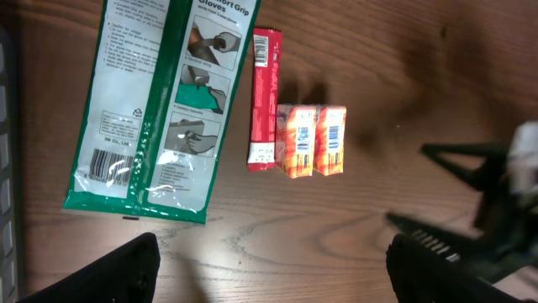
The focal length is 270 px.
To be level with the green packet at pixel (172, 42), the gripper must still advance 20.8cm.
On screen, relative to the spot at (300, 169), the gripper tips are lower.
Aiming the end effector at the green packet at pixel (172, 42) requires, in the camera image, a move up.
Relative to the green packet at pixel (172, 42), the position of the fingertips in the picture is lower.
